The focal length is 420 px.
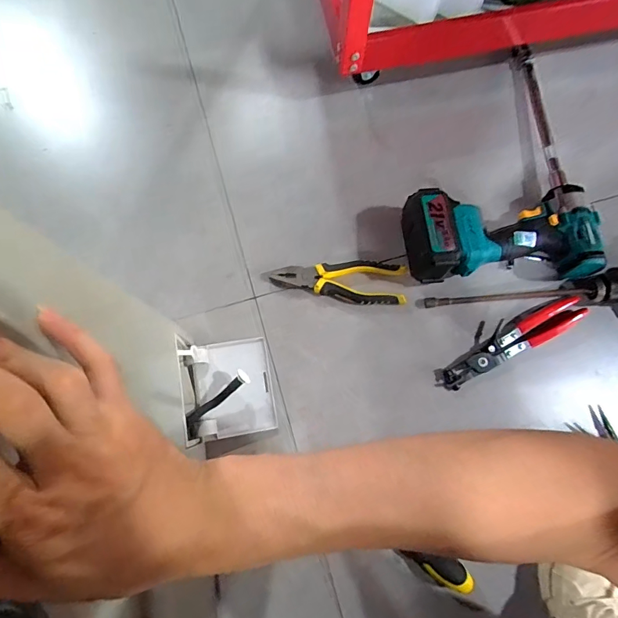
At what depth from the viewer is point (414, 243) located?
53.1cm

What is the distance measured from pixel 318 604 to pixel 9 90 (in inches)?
32.00

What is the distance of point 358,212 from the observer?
60.1cm

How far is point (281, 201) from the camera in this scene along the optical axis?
59.9 centimetres

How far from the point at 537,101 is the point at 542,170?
0.109 m

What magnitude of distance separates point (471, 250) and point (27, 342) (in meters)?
0.450

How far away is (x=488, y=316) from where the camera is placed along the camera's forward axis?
0.550 metres

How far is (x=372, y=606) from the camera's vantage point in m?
0.485

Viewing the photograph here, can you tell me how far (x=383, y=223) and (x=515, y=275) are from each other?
0.187 metres

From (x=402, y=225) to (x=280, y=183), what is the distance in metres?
0.184

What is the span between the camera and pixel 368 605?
1.594 ft

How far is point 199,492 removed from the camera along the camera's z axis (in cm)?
21.5

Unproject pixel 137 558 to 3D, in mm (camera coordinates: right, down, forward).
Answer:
(-80, 116, 196)

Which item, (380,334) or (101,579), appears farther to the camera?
(380,334)

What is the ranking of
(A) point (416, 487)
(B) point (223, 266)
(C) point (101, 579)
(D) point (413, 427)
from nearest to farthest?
(C) point (101, 579) < (A) point (416, 487) < (D) point (413, 427) < (B) point (223, 266)

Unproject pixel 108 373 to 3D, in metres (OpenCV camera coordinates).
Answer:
(-0.104, 0.034, 0.218)

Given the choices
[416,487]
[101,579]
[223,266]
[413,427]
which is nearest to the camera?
[101,579]

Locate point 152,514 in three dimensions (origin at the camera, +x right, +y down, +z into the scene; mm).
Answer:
(-75, 98, 201)

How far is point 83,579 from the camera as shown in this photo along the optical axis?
184 mm

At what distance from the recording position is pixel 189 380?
0.533m

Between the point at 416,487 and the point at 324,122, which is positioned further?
the point at 324,122

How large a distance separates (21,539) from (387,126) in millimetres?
611

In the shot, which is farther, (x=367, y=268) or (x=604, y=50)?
(x=604, y=50)
